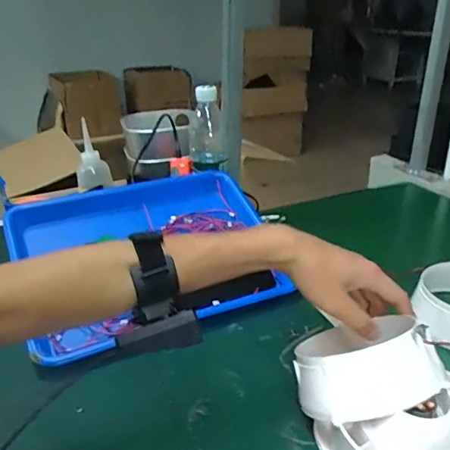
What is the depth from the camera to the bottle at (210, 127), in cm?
76.5
